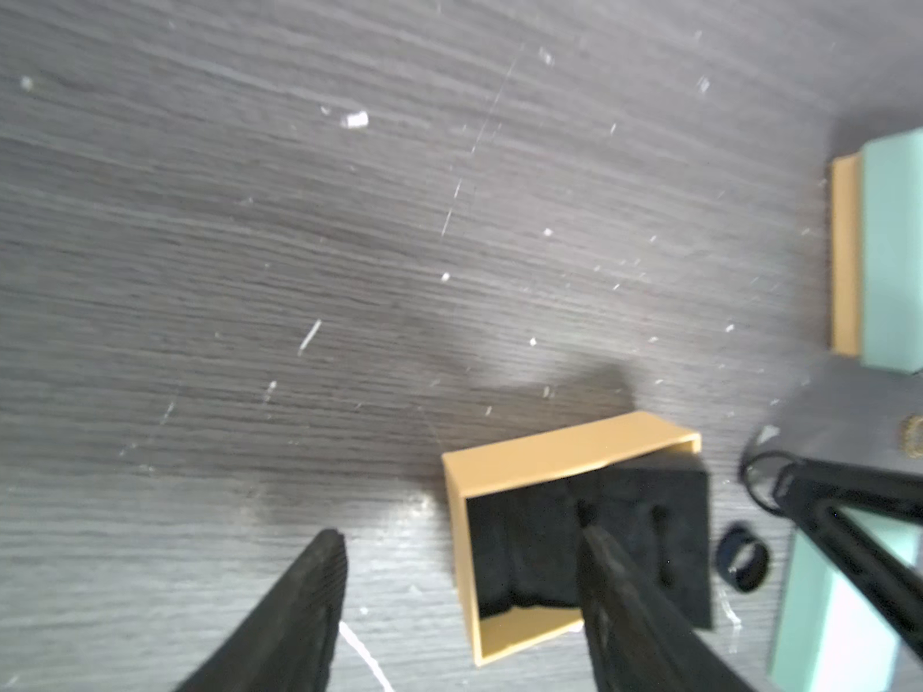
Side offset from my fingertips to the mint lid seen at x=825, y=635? 0.154 meters right.
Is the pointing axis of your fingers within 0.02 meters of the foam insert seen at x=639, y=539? No.
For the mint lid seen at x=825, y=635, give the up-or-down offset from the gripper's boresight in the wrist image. 0.091 meters down.
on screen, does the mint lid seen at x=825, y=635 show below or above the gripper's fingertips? Below.
